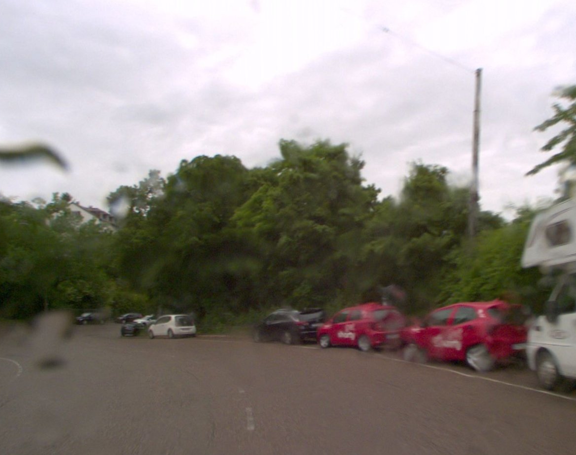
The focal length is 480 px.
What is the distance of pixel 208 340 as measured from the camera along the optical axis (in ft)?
81.0

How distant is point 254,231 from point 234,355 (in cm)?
1307

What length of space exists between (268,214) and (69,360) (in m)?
14.2

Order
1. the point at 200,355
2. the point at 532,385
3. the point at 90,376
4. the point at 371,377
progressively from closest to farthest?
1. the point at 532,385
2. the point at 371,377
3. the point at 90,376
4. the point at 200,355

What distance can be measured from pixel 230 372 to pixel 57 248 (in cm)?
5120

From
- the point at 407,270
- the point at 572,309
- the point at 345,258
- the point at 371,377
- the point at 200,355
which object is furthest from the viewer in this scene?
the point at 345,258

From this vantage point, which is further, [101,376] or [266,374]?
[101,376]

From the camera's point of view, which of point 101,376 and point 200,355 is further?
point 200,355

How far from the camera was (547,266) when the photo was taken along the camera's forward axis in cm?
757

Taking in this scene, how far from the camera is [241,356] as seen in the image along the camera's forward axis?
1555 cm

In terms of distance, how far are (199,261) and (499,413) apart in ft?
86.9

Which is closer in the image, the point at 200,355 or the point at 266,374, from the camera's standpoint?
the point at 266,374

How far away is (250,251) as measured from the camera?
29510 millimetres

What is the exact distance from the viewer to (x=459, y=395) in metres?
7.21

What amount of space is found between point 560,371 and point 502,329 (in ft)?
8.19

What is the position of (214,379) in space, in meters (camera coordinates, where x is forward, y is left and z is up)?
(10.94, 1.70, -3.51)

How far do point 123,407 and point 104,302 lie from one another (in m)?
67.4

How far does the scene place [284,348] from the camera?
17.3m

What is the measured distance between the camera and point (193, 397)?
28.6 feet

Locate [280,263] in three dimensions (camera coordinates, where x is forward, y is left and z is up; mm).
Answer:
(34388, 399, -2630)

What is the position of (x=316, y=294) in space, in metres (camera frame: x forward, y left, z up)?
(25.66, -1.58, -3.62)

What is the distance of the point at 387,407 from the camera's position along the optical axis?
694 cm

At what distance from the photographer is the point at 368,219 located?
24342 millimetres
